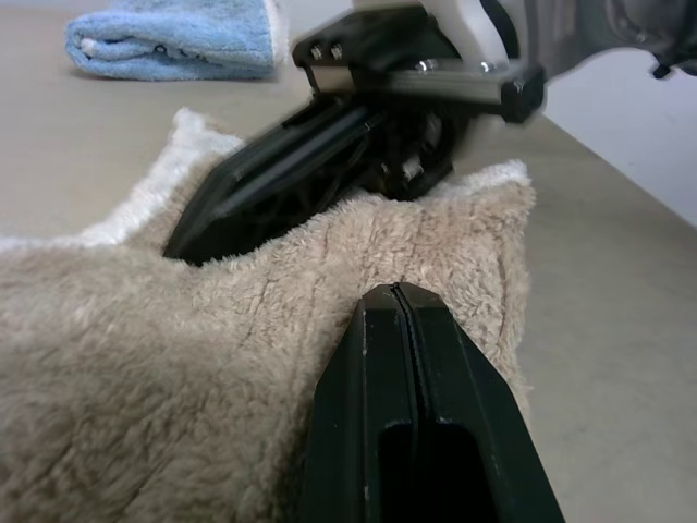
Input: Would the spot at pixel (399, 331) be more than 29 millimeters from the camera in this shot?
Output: Yes
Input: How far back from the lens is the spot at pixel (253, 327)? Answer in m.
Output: The spot at pixel (253, 327) appears at a camera distance of 0.089 meters.
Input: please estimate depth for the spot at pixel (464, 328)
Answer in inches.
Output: Seen from the camera, the spot at pixel (464, 328) lies at a depth of 4.0 inches.
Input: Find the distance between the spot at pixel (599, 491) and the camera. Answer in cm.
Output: Relative to the camera, the spot at pixel (599, 491) sits at a depth of 9.4 centimeters.
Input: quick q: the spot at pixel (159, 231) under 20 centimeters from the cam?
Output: Yes
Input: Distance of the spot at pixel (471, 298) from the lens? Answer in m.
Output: The distance from the camera to the spot at pixel (471, 298) is 0.104 meters.
